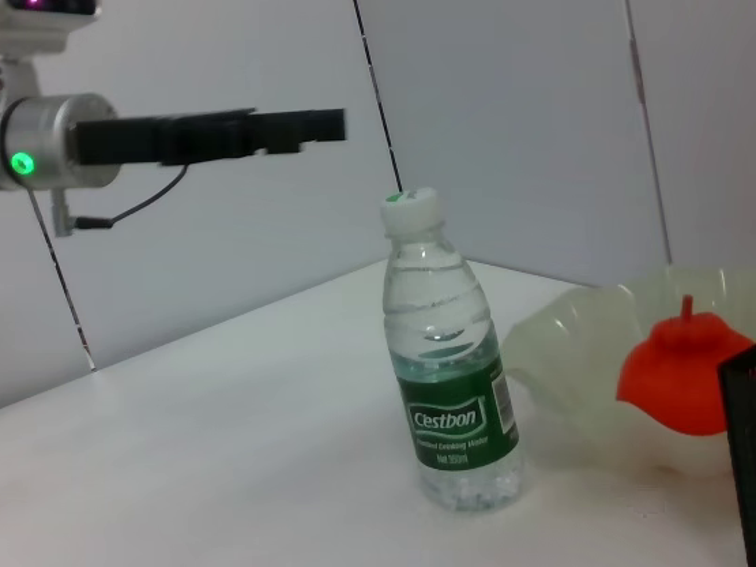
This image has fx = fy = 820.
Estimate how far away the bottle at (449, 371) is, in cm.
45.0
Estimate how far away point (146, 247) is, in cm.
88.8
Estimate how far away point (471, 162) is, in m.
0.845
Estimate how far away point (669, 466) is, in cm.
43.8
